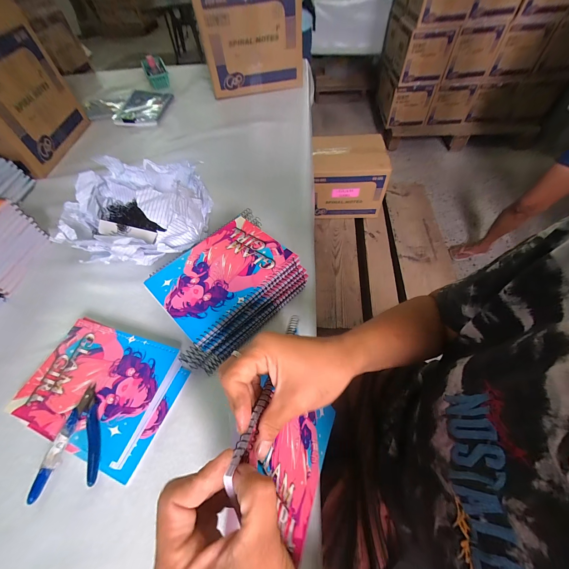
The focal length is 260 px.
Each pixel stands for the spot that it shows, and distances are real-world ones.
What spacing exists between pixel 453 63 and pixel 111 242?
2.242m

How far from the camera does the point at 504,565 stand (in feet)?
0.573

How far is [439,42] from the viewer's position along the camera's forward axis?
5.097 feet

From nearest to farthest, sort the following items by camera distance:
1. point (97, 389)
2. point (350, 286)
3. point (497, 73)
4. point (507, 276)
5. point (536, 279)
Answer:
1. point (536, 279)
2. point (507, 276)
3. point (97, 389)
4. point (350, 286)
5. point (497, 73)

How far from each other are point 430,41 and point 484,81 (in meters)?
0.465

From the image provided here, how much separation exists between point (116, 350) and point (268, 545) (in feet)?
1.164

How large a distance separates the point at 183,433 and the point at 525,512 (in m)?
0.346

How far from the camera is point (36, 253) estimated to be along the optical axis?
55.5 cm

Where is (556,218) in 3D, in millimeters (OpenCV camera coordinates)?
(1536, -372, 1446)

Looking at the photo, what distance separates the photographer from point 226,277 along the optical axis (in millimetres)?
390

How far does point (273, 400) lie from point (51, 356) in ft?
1.318

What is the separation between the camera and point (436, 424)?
0.267 meters

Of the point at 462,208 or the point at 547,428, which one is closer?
the point at 547,428

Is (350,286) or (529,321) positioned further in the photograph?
(350,286)

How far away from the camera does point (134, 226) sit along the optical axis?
526 mm

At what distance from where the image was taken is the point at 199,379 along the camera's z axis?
0.384 meters

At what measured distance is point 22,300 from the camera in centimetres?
49.9

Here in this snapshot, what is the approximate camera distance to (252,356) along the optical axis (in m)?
0.196

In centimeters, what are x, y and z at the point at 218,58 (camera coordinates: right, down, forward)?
(-23.0, -78.4, 88.9)

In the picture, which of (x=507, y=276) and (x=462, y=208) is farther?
(x=462, y=208)

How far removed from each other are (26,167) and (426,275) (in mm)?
1502

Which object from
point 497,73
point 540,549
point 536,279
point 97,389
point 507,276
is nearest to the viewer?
point 540,549

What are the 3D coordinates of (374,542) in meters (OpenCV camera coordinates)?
(0.120, 0.346, 0.343)
